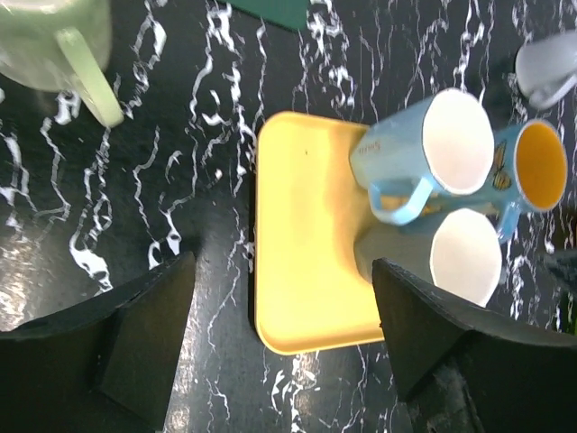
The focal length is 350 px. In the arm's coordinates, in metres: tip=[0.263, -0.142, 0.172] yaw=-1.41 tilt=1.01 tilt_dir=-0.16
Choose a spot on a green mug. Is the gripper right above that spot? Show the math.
Green mug: pixel (55, 41)
Going straight down, the gripper lands at: (200, 254)
Gap right in the image ≈ -0.100 m
Gap up in the image ≈ 0.121 m
Image right, in the arm's axes = (cos(yaw), sin(yaw)) = (cos(-1.41), sin(-1.41)) = (0.160, -0.987)
Image up, in the arm's axes = (-sin(yaw), cos(yaw)) = (0.987, 0.160)
Move = gap right × image right + gap up × image up = -0.100 × (0.160, -0.987) + 0.121 × (0.987, 0.160) = (0.103, 0.118) m
Goal = tip + move = (0.263, -0.142) + (0.103, 0.118) = (0.366, -0.024) m
Distance to move = √(0.103² + 0.118²) = 0.157 m
Lined up (within 0.02 m)? 0.157 ≥ 0.02, so no
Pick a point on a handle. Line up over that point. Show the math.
Handle: pixel (93, 87)
Going straight down, the gripper lands at: (200, 254)
Gap right in the image ≈ -0.081 m
Gap up in the image ≈ 0.105 m
Image right, in the arm's axes = (cos(yaw), sin(yaw)) = (cos(-1.41), sin(-1.41)) = (0.160, -0.987)
Image up, in the arm's axes = (-sin(yaw), cos(yaw)) = (0.987, 0.160)
Move = gap right × image right + gap up × image up = -0.081 × (0.160, -0.987) + 0.105 × (0.987, 0.160) = (0.091, 0.097) m
Goal = tip + move = (0.263, -0.142) + (0.091, 0.097) = (0.354, -0.045) m
Distance to move = √(0.091² + 0.097²) = 0.133 m
Lined up before the move (within 0.02 m)? 0.133 ≥ 0.02, so no
